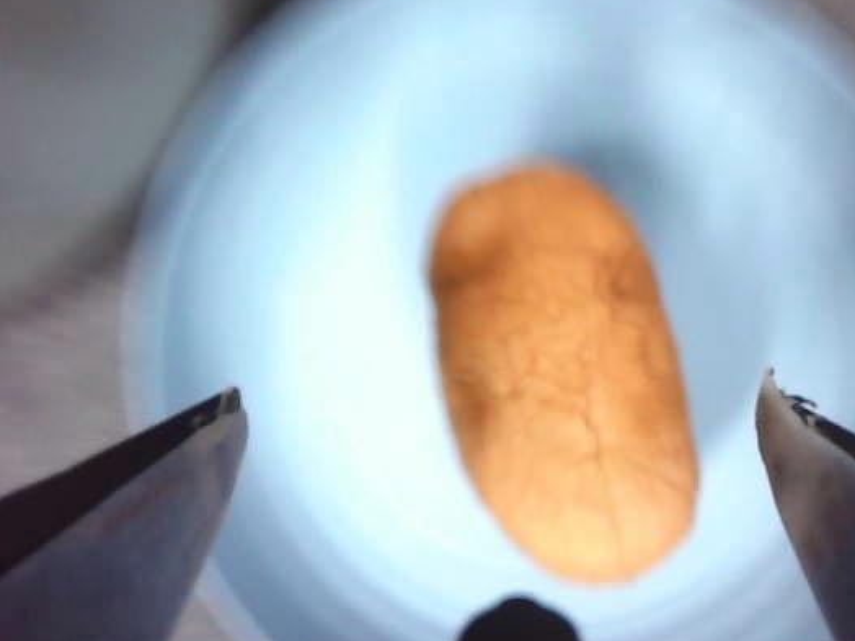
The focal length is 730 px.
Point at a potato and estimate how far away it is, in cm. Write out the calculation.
Position in the image: (562, 361)
Opposite edges: (505, 172), (617, 581)
Apparent size = √((617 − 505)² + (581 − 172)²) = 424 px
Physical size ≈ 9.2 cm
Distance from the camera = focal length × physical size / apparent size = 730 × 9.2 / 424 = 15.8 cm
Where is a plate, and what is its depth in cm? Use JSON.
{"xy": [301, 251], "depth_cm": 21.0}
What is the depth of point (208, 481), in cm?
11.4
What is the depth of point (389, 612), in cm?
20.9
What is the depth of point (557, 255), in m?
0.156
